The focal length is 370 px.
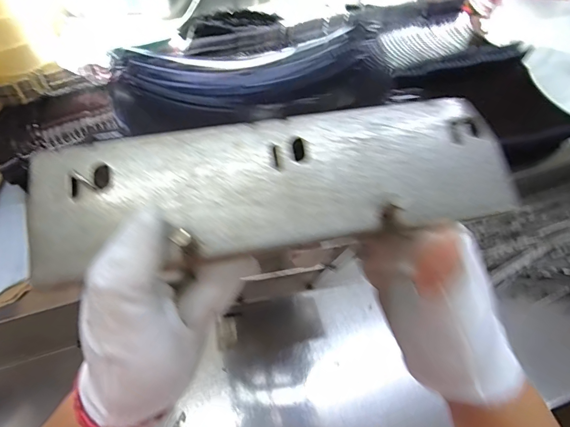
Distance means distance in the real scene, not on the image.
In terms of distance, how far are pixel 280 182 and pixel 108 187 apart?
2.90 inches

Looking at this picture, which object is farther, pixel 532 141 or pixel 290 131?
pixel 532 141

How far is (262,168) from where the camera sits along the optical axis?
0.164 metres

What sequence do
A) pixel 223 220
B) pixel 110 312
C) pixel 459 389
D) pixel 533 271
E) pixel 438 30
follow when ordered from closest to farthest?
pixel 110 312, pixel 223 220, pixel 459 389, pixel 533 271, pixel 438 30

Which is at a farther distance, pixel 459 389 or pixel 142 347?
pixel 459 389

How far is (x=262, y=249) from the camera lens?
0.155m

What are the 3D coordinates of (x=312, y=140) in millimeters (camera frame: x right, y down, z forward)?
(13, -34, 170)

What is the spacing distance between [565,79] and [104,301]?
0.807 meters

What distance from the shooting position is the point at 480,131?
0.179 m

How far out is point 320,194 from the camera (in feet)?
0.533

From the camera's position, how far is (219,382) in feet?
1.764

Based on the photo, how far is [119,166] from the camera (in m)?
0.159

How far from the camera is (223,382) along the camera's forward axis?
21.18 inches

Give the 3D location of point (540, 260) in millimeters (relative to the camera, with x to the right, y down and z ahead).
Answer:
(426, 79, 615)

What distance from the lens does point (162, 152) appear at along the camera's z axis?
163mm

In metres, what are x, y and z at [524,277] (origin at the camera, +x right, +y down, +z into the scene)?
(0.400, 0.107, 0.615)

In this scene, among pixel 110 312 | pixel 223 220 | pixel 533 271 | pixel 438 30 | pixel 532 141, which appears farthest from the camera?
pixel 438 30

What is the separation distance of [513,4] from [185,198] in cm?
91.0

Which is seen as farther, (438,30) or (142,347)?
(438,30)

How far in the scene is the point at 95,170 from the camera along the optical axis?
6.21 inches

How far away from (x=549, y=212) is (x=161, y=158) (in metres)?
0.693

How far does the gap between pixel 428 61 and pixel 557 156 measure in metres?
0.268

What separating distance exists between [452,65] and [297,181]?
1.793 ft
